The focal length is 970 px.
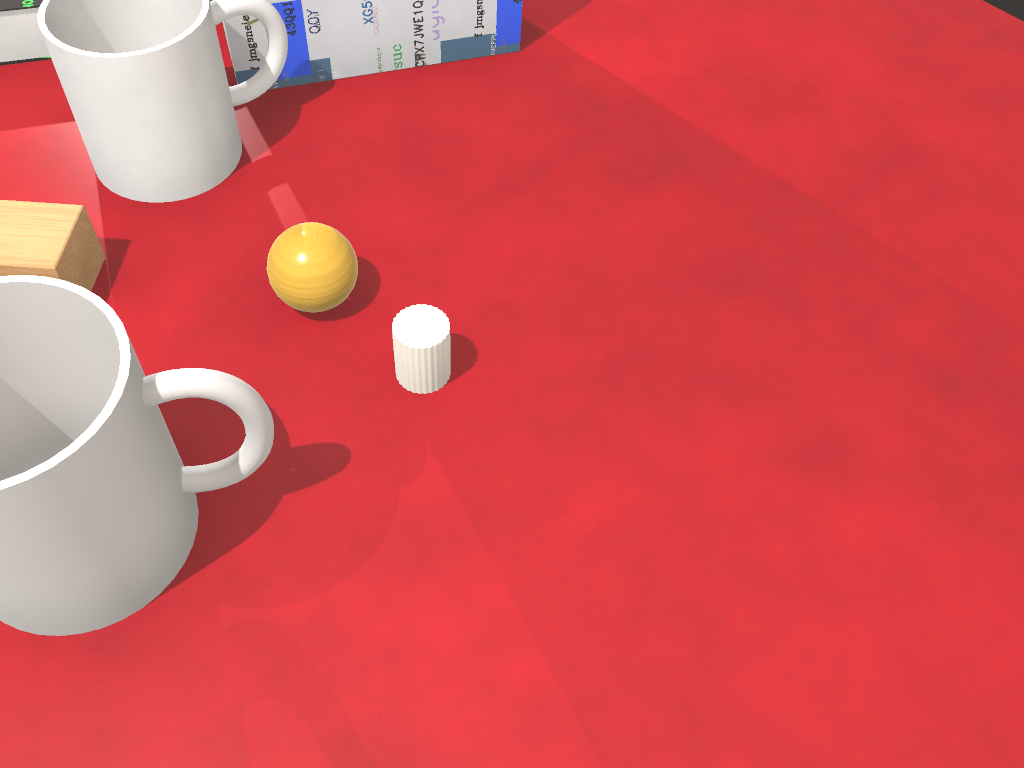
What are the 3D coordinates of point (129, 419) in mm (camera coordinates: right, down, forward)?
(-118, 11, 300)

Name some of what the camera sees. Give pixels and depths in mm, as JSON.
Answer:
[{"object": "mug", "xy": [110, 482], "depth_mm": 301}, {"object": "ball", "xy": [312, 267], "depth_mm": 413}]

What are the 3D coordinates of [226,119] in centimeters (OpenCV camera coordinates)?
(-14.0, -13.0, 47.7)

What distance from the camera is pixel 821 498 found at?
39.5cm

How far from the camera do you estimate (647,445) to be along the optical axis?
0.407 meters

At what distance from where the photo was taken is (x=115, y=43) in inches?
18.95

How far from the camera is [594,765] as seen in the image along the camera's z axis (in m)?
0.329

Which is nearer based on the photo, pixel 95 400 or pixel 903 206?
pixel 95 400

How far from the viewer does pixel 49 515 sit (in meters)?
0.290

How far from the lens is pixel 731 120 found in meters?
0.539

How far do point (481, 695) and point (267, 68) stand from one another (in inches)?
13.15

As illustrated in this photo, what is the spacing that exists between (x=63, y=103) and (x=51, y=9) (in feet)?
0.302

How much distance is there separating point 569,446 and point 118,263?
0.754ft

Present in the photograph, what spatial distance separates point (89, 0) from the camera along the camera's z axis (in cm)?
45.9

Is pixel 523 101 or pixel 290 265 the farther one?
pixel 523 101

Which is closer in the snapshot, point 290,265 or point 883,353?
point 290,265

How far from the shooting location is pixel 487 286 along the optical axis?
1.499 feet

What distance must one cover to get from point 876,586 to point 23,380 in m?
0.329
